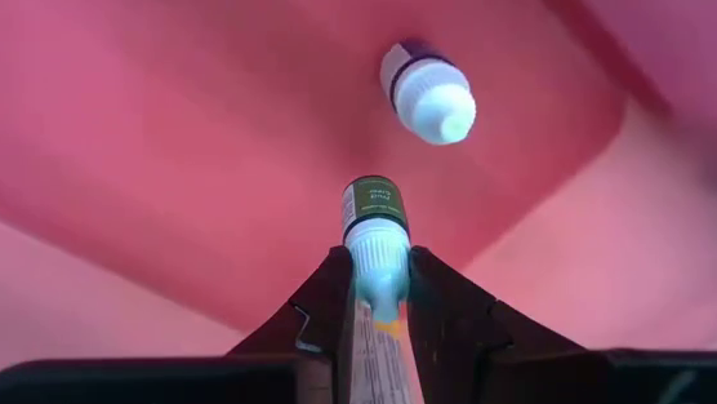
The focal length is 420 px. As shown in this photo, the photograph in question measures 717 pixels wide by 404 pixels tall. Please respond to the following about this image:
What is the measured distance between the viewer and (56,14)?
0.371 feet

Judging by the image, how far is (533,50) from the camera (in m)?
0.129

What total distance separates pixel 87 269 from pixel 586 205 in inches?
7.62

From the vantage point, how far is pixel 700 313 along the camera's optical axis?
0.652ft

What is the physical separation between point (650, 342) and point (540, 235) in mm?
99

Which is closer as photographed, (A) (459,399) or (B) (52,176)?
(A) (459,399)

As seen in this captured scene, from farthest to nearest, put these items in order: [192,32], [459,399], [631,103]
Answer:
[631,103] → [192,32] → [459,399]

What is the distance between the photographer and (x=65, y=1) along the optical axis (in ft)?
0.366

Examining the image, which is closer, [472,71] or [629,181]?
[472,71]

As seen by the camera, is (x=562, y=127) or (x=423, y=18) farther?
(x=562, y=127)

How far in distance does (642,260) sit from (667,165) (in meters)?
0.045

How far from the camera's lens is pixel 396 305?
3.90 inches

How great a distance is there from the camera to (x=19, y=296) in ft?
0.534

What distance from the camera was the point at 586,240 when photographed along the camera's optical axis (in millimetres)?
170

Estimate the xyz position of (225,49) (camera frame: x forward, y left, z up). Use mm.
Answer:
(122, 39, 45)

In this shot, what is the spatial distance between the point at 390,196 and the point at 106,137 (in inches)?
3.67

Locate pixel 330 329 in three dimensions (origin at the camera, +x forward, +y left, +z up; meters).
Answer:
(0.066, 0.004, -0.020)

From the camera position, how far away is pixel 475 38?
125 millimetres

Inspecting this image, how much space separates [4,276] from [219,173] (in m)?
0.099

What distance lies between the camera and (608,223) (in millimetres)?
166

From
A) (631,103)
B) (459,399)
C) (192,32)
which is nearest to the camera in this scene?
(459,399)

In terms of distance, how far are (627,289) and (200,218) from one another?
183 millimetres

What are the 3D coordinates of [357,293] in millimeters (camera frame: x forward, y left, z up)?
(99, 0, -22)
